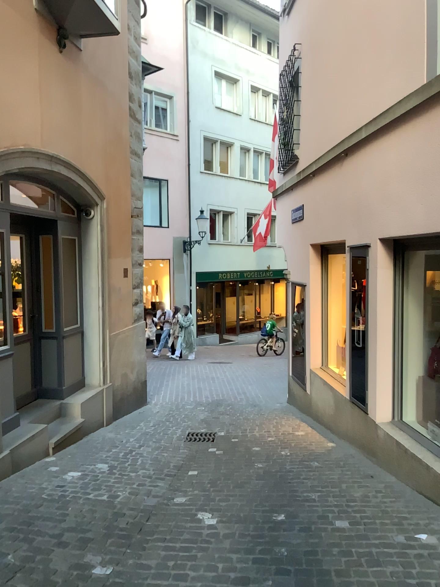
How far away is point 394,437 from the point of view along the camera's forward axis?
4219 mm

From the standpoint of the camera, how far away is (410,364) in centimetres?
458

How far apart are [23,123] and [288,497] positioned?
3894 millimetres

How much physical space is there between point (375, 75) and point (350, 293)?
2.07 metres

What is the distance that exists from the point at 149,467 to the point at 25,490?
111 cm

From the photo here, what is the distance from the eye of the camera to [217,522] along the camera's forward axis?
10.8ft

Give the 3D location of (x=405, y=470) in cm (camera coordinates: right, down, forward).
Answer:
(153, 150, 399)

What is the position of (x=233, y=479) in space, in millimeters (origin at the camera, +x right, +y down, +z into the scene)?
(127, 1660, 4203)

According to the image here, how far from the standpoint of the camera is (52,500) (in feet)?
12.0

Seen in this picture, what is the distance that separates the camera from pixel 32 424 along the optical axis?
15.8 ft

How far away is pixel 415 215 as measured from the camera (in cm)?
379

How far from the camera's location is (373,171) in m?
4.54

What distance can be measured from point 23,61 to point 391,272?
3.92 meters

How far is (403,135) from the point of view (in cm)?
397

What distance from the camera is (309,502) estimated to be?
11.9 feet

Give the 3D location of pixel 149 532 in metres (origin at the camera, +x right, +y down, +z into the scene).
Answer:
(-0.46, 1.60, 3.17)

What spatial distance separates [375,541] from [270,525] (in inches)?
26.7
